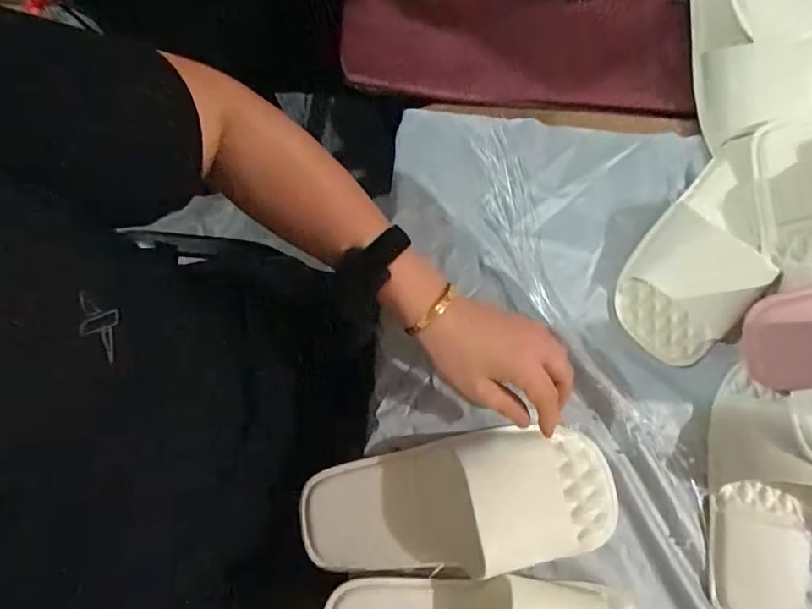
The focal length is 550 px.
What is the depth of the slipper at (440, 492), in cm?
46.9
